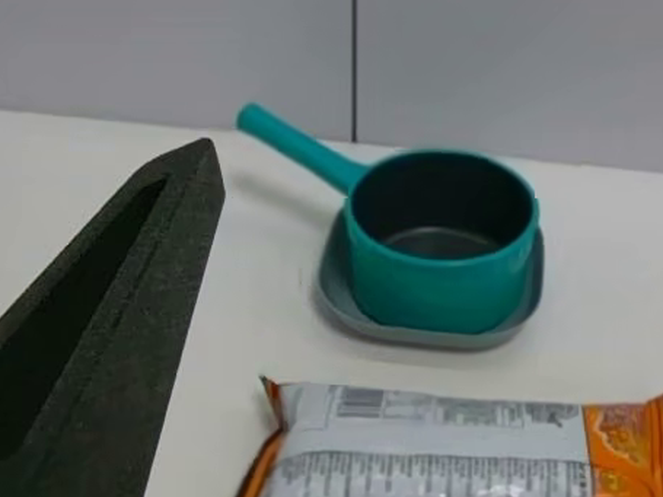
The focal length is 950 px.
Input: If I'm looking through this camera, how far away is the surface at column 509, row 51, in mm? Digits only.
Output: 632
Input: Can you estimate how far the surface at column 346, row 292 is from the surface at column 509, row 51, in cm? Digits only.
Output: 20.5
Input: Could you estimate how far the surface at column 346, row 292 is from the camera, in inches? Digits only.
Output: 22.4
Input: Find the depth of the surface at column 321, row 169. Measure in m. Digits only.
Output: 0.579
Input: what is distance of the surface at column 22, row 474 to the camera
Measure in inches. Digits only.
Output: 3.0
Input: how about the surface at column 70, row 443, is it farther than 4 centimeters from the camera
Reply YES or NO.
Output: YES
